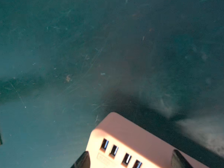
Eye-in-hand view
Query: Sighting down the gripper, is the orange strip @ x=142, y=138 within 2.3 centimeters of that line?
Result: Yep
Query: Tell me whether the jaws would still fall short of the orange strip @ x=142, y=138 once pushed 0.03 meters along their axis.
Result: Nope
